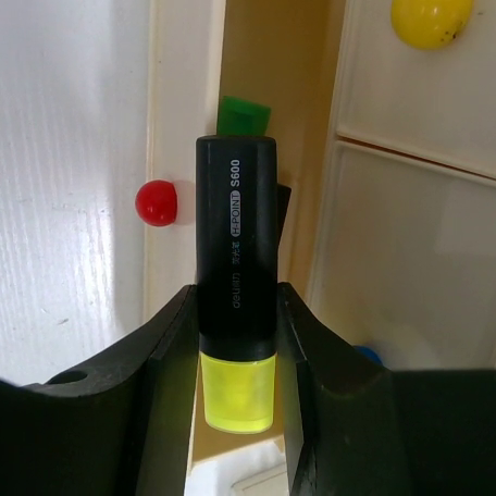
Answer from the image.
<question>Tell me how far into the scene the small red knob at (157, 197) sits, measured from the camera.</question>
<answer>6.7 inches.</answer>
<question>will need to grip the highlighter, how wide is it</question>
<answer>1.0 inches.</answer>
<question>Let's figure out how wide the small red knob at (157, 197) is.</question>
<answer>0.7 inches.</answer>
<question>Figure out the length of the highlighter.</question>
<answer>3.7 inches.</answer>
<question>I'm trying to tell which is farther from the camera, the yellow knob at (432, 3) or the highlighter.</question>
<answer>The highlighter.</answer>
